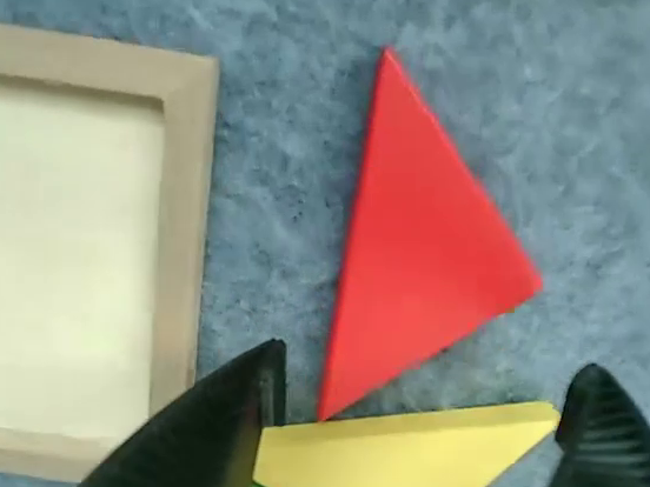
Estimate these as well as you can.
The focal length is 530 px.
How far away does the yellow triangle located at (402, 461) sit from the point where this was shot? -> 14.6 cm.
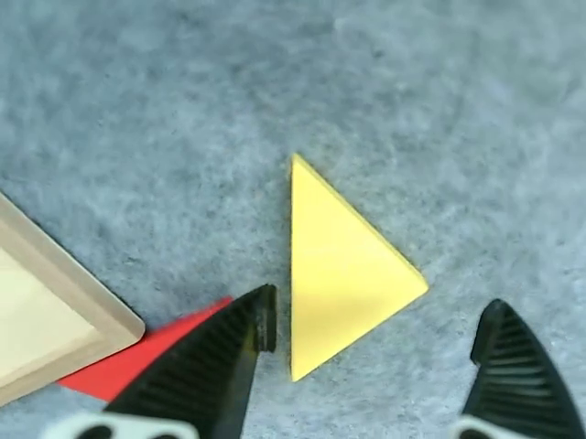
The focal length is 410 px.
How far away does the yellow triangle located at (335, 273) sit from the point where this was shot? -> 14.5 cm.
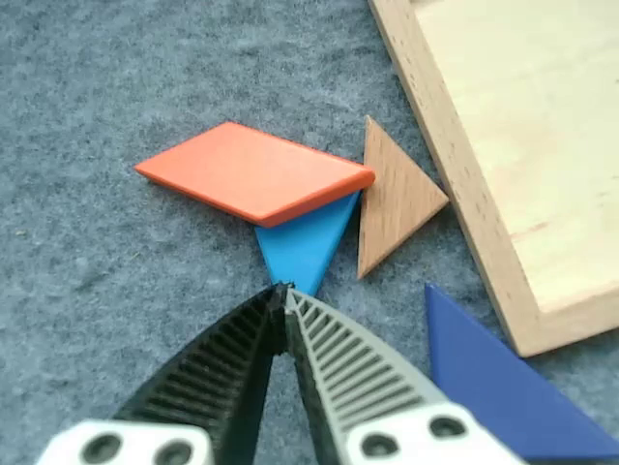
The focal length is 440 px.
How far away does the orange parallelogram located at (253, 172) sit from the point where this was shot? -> 12.1 cm.
